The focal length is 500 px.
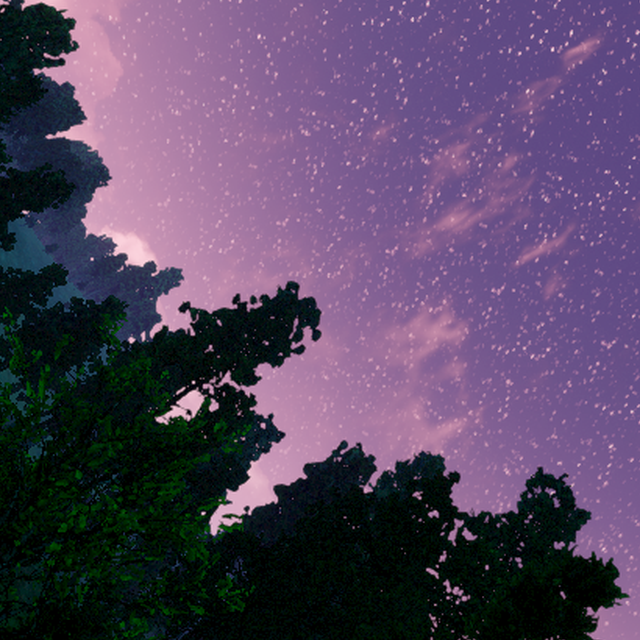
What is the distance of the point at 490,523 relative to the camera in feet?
190

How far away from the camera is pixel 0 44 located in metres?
81.5

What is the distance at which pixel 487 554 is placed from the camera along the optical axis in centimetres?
4529

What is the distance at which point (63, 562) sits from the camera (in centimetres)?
833

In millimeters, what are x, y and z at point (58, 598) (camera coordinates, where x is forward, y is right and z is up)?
(11522, -6350, -6906)

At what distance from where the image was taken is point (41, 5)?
85659 millimetres

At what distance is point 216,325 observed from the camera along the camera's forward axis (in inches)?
3041

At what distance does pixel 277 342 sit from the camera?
245ft

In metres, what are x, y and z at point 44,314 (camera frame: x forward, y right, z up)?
(82.36, -43.57, -0.33)

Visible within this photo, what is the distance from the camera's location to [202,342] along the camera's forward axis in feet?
227

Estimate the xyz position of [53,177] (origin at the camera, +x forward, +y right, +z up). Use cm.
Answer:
(8268, -4053, 2057)

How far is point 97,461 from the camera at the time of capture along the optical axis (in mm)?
9778
